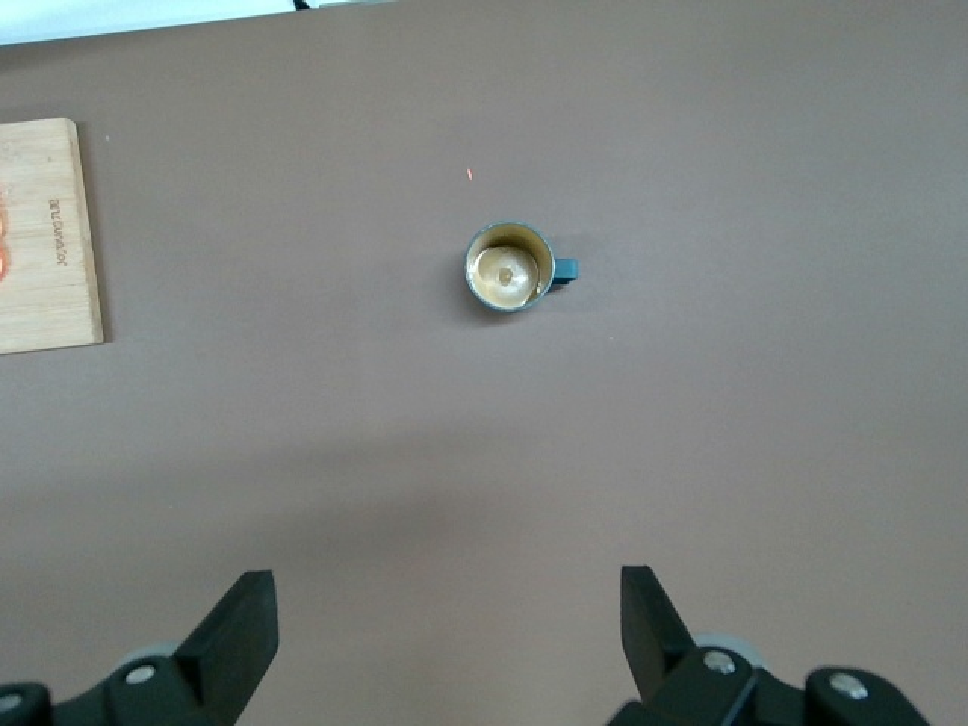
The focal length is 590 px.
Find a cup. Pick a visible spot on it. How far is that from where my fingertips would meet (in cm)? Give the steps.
Where the fingertips would meet: at (449, 578), depth ≈ 16.4 cm
Cup: at (511, 268), depth ≈ 62.5 cm
Forward = object depth - fingertip depth = 62.5 - 16.4 = 46.1 cm
Right of the fingertips ≈ 3.7 cm
Down from the fingertips ≈ -16.3 cm
Distance = √(forward² + right² + down²) = √(46.1² + 3.7² + (-16.3)²) = 49.0 cm
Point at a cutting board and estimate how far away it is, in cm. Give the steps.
Position in the image: (49, 280)
Opposite edges: (29, 121), (52, 347)
Size in the image = √((52 - 29)² + (347 - 121)²) = 227 px
Real size ≈ 23.8 cm
Distance from the camera = focal length · real size / size in the image = 590 · 23.8 / 227 = 61.9 cm
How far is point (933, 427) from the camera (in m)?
0.627
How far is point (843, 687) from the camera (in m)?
0.094
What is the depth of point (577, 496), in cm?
63.4
